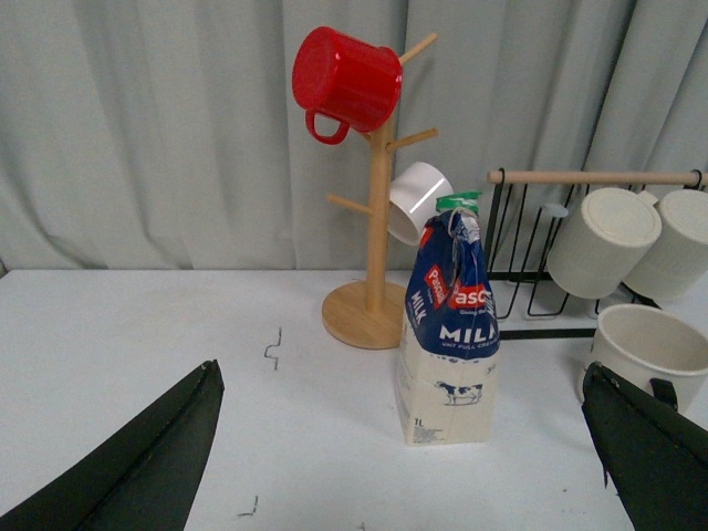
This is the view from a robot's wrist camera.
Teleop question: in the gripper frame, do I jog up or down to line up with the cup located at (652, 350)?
down
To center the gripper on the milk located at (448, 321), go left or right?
right
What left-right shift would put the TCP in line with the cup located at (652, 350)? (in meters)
right by 0.282
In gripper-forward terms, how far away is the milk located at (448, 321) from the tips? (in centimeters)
17.5
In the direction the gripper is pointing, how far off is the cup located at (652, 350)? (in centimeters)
25.3
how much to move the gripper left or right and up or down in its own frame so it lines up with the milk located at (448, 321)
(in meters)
right by 0.058, then down by 0.116
